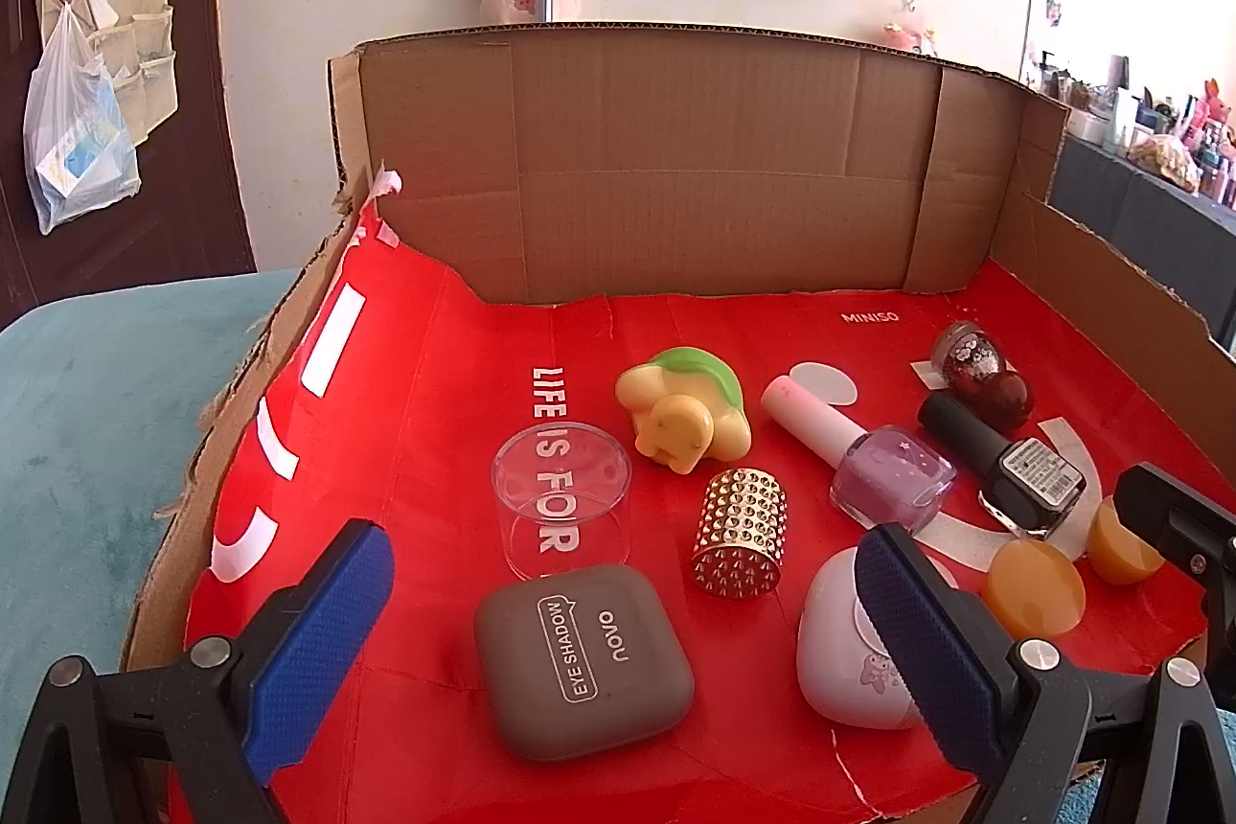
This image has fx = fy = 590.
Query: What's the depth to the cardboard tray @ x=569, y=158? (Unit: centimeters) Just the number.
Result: 25.6
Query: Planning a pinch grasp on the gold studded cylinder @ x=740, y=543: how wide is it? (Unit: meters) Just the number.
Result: 0.024
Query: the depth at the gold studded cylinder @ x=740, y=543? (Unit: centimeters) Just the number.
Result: 14.7
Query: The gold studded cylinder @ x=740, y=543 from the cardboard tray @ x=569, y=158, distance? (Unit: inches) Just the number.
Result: 7.3
